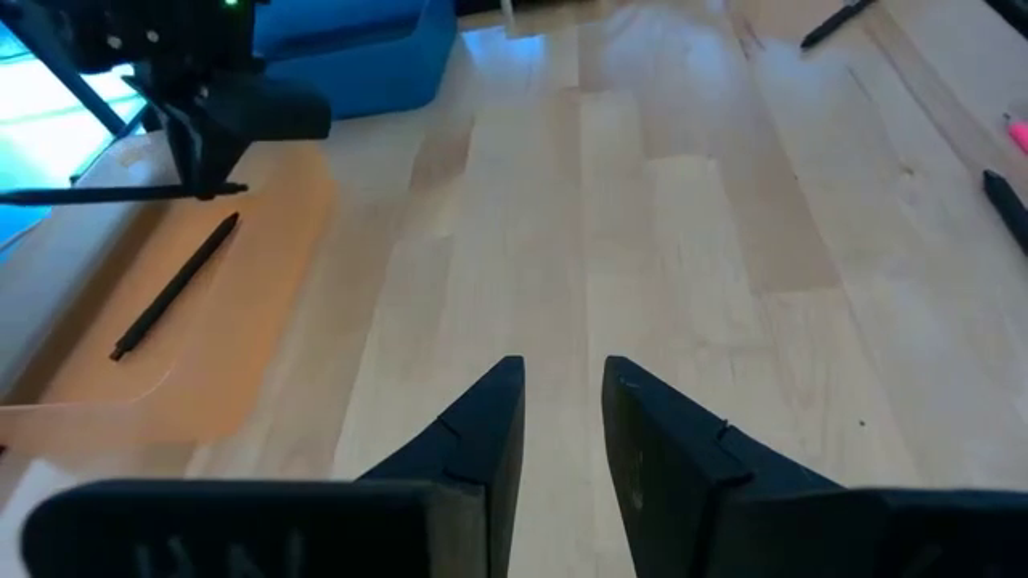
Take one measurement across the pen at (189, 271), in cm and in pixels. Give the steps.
Real size: about 14.4 cm
Edges: (114, 358), (239, 214)
Size in the image = sqrt((239 - 114)^2 + (358 - 214)^2) = 191 px
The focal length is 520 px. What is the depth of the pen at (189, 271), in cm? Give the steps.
Depth = focal length * real size / size in the image = 520 * 14.4 / 191 = 39.2 cm
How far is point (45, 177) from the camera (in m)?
2.490
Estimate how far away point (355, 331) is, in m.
0.340
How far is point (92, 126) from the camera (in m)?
2.772
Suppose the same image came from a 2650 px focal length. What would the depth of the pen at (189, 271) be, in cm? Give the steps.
Depth = focal length * real size / size in the image = 2650 * 14.4 / 191 = 199.8 cm
